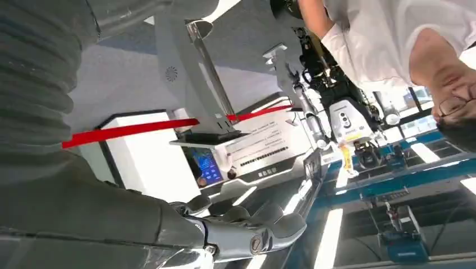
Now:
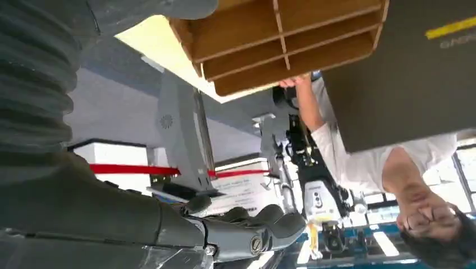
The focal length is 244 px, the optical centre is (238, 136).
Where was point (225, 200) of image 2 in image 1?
[256, 146]
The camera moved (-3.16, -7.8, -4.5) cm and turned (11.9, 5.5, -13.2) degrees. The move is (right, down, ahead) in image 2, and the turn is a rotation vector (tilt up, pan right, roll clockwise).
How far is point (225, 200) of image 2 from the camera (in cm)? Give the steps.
Same point in image 1: (256, 146)
Lens distortion: small
With the camera's turn undone = (256, 146) rotated by (-11.9, -5.5, 13.2) degrees = (224, 199)
Shift in x = 224 - 225 = -1 px, too small to triangulate
Depth ≈ 769.6 cm
